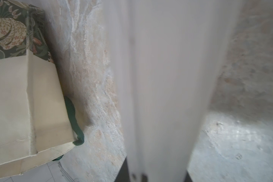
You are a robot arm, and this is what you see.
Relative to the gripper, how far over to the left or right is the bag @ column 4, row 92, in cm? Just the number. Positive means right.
-22.0

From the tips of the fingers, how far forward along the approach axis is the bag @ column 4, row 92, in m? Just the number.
0.092

